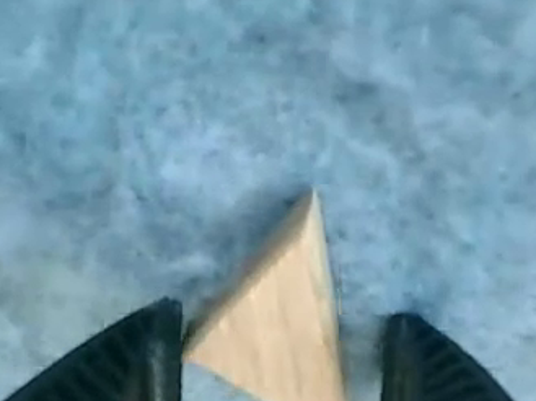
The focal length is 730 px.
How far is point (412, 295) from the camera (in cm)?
10.4
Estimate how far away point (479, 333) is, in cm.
10.5
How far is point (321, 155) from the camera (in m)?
0.094
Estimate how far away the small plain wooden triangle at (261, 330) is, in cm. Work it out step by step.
True size ≈ 2.4 cm
Endpoints: (184, 341), (336, 320)
Apparent size = sqrt((336 - 184)^2 + (341 - 320)^2) = 153 px
Depth = focal length * true size / apparent size = 730 * 2.4 / 153 = 11.5 cm
